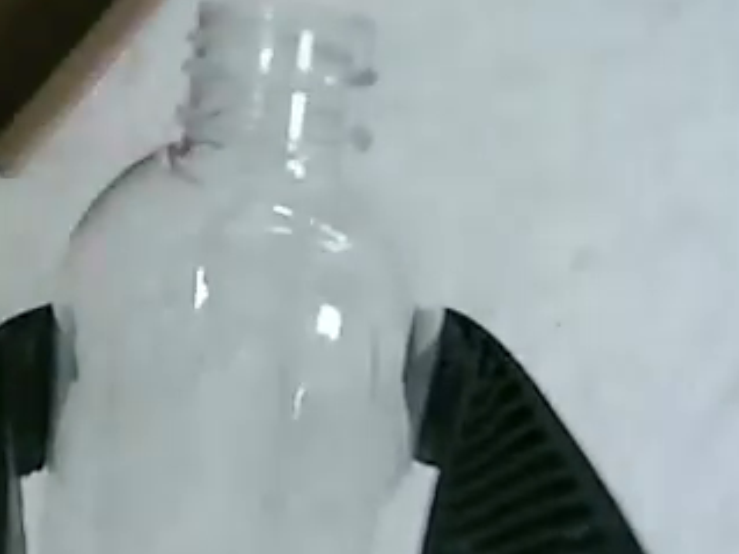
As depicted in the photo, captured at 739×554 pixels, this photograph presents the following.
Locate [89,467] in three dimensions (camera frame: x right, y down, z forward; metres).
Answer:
(-0.035, 0.024, 0.128)

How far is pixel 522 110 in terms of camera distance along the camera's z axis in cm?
24.0

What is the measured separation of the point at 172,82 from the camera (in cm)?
22.1

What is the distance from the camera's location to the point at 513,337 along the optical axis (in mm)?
243

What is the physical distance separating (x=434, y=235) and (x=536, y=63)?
0.045 metres

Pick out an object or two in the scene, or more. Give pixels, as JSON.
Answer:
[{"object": "bottle", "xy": [237, 246]}]

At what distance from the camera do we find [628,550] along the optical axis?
0.097 metres

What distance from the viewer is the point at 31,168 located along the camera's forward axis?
0.215 metres

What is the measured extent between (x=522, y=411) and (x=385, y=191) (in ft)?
0.399

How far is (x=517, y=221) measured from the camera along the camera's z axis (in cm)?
24.1

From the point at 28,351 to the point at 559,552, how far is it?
0.065m

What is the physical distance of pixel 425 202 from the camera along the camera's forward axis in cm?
23.6

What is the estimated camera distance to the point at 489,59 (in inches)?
9.37

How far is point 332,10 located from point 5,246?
0.087 m

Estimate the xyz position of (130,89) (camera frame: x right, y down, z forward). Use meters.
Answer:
(-0.051, -0.040, 0.219)
